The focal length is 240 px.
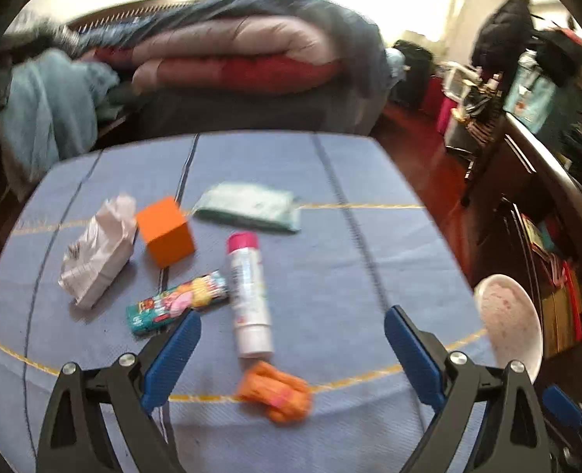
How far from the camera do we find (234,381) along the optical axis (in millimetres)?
128

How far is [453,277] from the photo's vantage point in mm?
195

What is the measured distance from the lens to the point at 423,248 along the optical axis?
214 mm

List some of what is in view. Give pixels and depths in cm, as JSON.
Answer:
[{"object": "crumpled orange wrapper", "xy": [276, 396], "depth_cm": 10.9}, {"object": "blue cloth table", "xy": [371, 256], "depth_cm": 20.1}]

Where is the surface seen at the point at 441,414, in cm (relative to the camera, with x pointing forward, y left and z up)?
(4.0, -4.0, -4.6)

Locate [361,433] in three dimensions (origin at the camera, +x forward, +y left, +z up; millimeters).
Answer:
(110, -45, -127)

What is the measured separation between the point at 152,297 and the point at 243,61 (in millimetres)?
438

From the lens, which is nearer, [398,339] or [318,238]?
[398,339]

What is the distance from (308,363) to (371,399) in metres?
0.051

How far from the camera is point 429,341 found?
74mm

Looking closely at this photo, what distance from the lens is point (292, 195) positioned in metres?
0.225

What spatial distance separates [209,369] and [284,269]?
0.309 ft

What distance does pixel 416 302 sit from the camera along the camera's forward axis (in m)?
0.176

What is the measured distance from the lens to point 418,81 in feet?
5.978

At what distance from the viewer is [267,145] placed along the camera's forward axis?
0.976 ft

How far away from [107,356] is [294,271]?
0.163 meters

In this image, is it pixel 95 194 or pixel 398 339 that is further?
pixel 95 194

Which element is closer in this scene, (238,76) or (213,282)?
(213,282)
